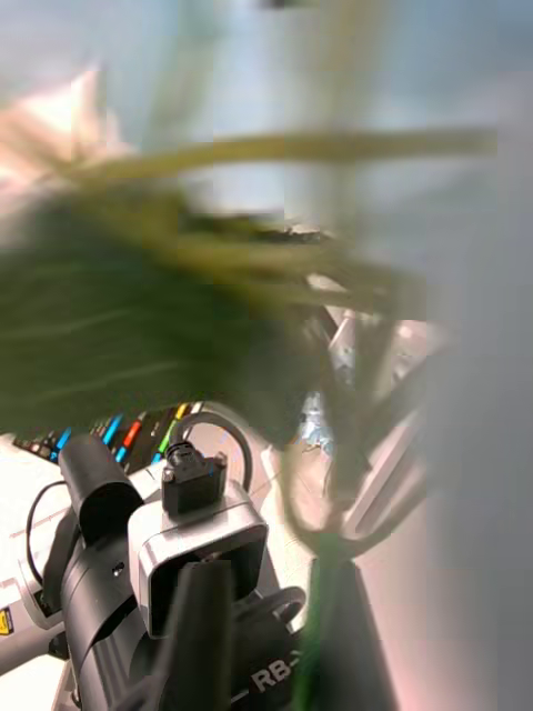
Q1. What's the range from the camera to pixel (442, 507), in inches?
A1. The camera is 23.6 inches from pixel (442, 507).

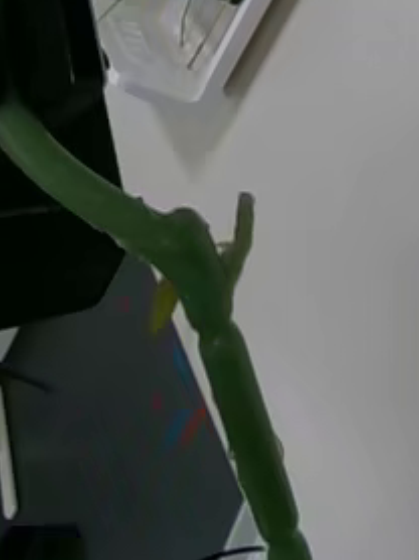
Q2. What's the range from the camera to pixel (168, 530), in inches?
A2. The camera is 87.4 inches from pixel (168, 530).

